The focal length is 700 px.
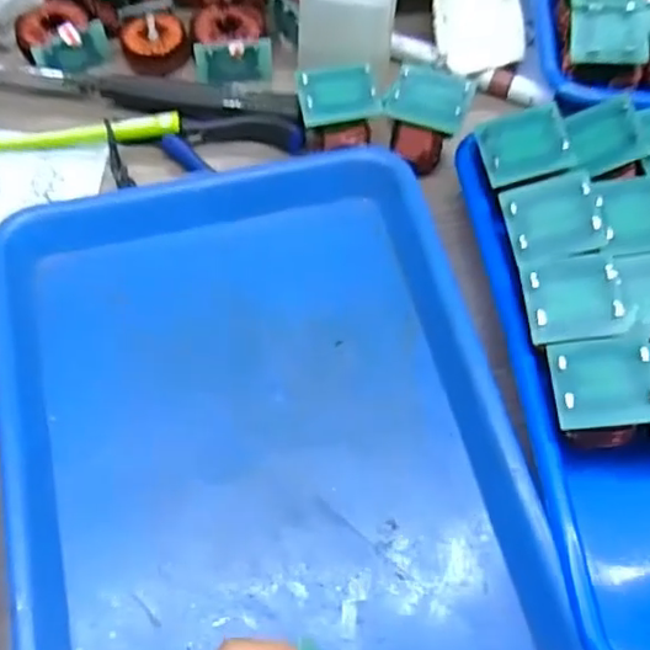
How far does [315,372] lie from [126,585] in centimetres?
14.7

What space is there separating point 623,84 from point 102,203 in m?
0.344

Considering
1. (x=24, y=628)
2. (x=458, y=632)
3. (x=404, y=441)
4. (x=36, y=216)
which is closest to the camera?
(x=24, y=628)

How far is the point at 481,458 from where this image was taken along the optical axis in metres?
0.351

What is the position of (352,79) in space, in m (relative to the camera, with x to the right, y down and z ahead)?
(0.016, -0.144, 0.451)

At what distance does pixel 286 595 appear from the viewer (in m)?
0.323

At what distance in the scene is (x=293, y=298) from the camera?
1.339 ft

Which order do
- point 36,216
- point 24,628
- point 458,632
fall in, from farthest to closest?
point 36,216 → point 458,632 → point 24,628

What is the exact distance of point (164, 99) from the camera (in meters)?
0.487

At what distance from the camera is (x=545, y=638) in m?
0.310

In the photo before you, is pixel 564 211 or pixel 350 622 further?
pixel 564 211

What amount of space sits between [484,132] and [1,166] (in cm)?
30.1

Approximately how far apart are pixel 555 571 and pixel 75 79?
0.419m

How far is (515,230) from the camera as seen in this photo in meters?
0.396

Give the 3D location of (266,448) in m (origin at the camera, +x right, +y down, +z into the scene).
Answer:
(-0.031, 0.066, 0.360)

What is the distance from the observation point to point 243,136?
48.6cm

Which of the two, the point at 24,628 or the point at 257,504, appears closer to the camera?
the point at 24,628

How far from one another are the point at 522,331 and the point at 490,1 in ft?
0.898

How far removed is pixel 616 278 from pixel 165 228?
0.254 metres

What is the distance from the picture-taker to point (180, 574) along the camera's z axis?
1.073 feet

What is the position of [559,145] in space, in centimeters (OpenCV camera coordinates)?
(12.9, -9.6, 41.3)

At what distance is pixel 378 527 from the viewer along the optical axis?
1.128 feet

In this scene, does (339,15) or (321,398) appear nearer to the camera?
(321,398)
